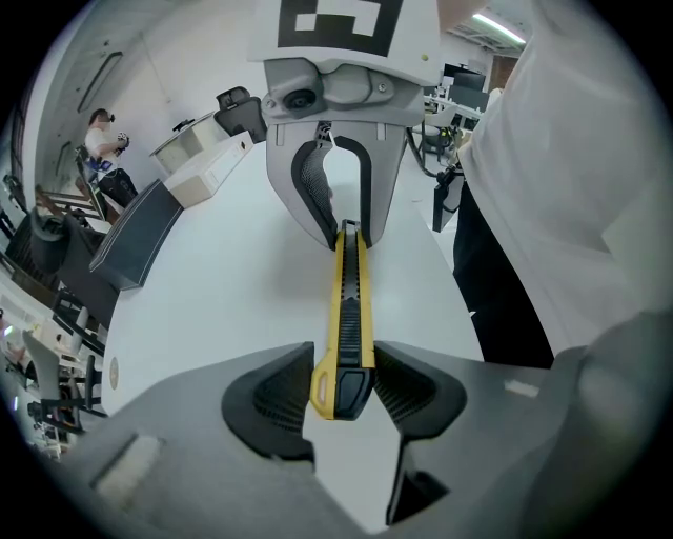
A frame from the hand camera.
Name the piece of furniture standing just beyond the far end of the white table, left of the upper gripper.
A black office chair

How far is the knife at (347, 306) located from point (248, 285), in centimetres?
10.5

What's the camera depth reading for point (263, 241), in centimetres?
17.5

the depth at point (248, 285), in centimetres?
14.6

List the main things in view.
Two grippers holding a yellow and black utility knife, a white table, a dark box, a white box, office chairs, and people in white tops.

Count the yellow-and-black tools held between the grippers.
One

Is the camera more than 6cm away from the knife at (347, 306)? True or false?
True.

